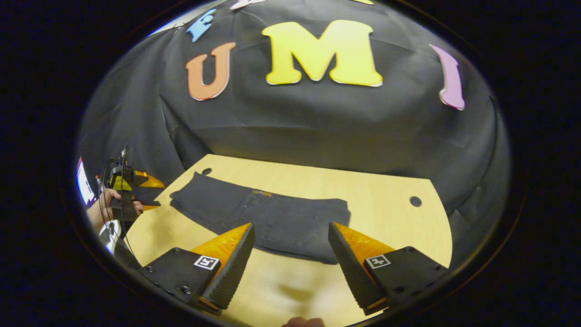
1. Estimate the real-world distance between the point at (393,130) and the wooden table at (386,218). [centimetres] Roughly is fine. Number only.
29
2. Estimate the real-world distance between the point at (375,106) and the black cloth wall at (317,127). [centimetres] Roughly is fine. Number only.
20
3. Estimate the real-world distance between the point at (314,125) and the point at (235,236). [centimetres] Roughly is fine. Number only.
42
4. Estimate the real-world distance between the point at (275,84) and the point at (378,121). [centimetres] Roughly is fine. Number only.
35
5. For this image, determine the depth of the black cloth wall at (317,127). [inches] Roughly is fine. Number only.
17
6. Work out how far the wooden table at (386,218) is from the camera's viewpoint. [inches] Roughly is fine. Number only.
12
